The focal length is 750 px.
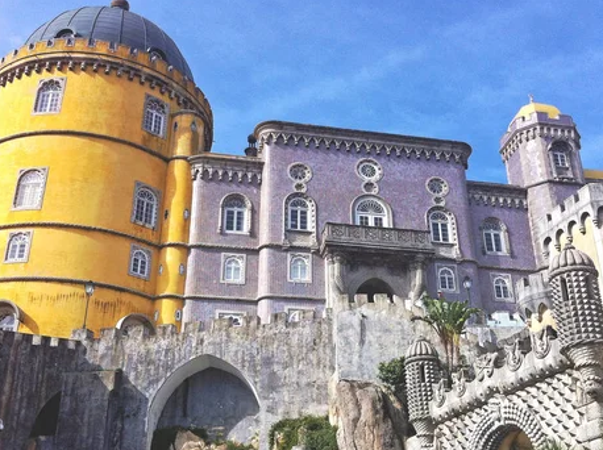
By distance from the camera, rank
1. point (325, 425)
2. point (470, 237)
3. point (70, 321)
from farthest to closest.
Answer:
point (470, 237)
point (70, 321)
point (325, 425)

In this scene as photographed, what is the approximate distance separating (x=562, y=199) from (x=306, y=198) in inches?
586

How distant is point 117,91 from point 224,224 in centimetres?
930

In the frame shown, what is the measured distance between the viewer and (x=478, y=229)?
42.6 metres

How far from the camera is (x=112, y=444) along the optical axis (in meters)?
28.4

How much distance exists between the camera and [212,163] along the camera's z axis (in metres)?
41.1

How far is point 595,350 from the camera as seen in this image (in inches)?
706

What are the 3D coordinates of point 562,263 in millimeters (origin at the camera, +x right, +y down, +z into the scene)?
(6847, 1018, 19469)

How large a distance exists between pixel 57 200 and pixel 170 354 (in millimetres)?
11752

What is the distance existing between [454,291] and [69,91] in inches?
904

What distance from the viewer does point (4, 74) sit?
4243cm

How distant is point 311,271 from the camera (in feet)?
126

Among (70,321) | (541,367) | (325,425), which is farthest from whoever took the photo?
(70,321)

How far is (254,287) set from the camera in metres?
38.4

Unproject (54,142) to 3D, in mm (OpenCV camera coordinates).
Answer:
(-12636, -4216, 39295)

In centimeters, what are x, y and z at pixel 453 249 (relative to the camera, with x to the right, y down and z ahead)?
(822, 132, 4044)

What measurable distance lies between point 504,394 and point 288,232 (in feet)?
65.1

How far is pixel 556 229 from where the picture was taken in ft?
122

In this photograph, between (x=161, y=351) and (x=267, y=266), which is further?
(x=267, y=266)

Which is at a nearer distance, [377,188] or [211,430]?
[211,430]

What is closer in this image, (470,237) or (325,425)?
(325,425)

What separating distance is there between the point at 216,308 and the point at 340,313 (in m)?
8.94

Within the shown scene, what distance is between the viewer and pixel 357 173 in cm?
4195
